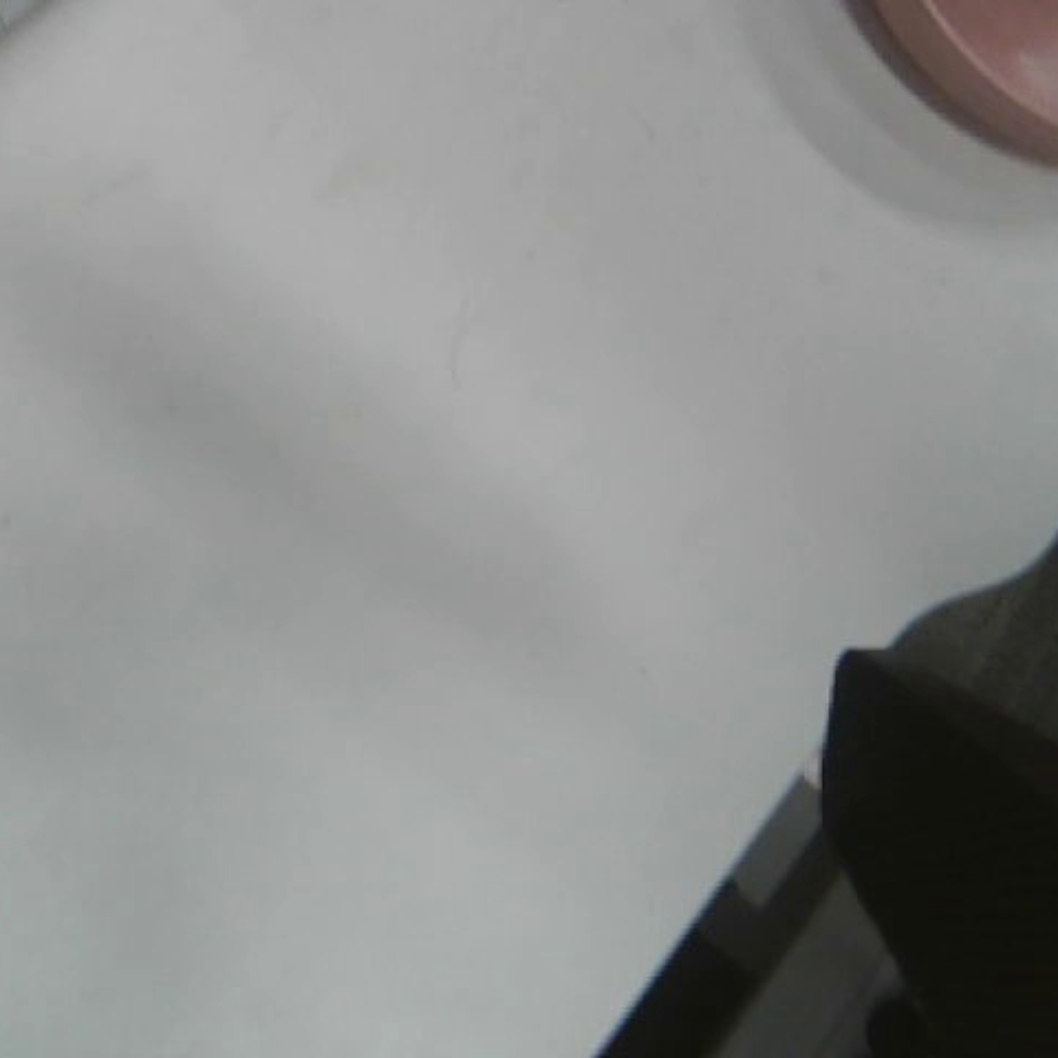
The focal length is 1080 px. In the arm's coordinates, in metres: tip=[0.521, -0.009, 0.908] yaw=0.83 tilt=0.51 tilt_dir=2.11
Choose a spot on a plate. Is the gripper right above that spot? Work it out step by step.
Plate: at (1006, 67)
Going straight down, the gripper lands at: (273, 677)
Gap right in the picture ≈ 0.248 m
Gap up in the picture ≈ 0.209 m
Picture right, in the arm's axes = (cos(yaw), sin(yaw)) = (cos(0.83), sin(0.83)) = (0.675, 0.738)
Picture up, in the arm's axes = (-sin(yaw), cos(yaw)) = (-0.738, 0.675)
Move = gap right * picture right + gap up * picture up = 0.248 * (0.675, 0.738) + 0.209 * (-0.738, 0.675) = (0.013, 0.324) m
Target = tip + move = (0.521, -0.009) + (0.013, 0.324) = (0.534, 0.315) m
Length of the move = sqrt(0.013^2 + 0.324^2) = 0.324 m
Lined up (within 0.02 m)? 0.324 >= 0.02, so no
